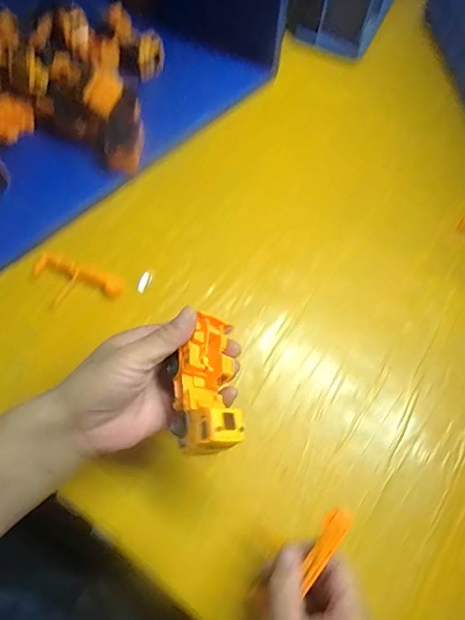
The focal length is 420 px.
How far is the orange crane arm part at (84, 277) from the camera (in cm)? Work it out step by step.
Opposite edges: (34, 265), (119, 297)
Physical size: about 9.7 cm
Size in pixels = sqrt((119 - 34)^2 + (297 - 265)^2) = 91 px
Distance = focal length * physical size / size in pixels = 420 * 9.7 / 91 = 44.8 cm
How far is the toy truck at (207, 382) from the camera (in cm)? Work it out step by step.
Opposite edges: (199, 311), (217, 452)
Physical size: about 10.8 cm
Size in pixels = sqrt((217 - 199)^2 + (452 - 311)^2) = 142 px
Distance = focal length * physical size / size in pixels = 420 * 10.8 / 142 = 31.9 cm
